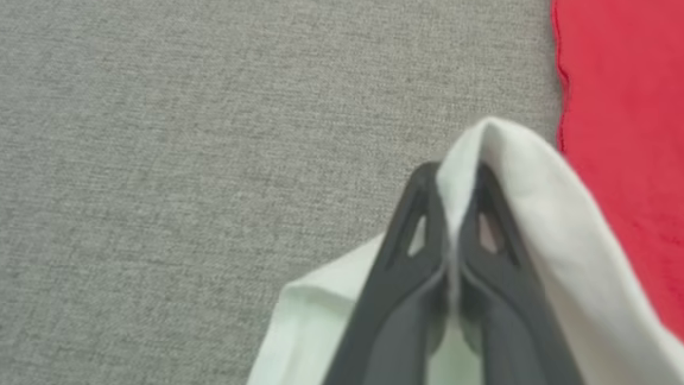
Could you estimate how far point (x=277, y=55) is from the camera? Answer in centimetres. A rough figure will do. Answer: I'd say 21cm.
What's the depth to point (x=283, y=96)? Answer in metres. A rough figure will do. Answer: 0.20m, roughly.
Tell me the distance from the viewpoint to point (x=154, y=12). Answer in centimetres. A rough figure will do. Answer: 23cm, roughly.
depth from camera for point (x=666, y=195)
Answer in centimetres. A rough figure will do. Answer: I'd say 16cm.
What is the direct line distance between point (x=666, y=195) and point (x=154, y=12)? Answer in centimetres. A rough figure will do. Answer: My estimate is 20cm.
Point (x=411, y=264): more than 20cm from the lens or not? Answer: No.
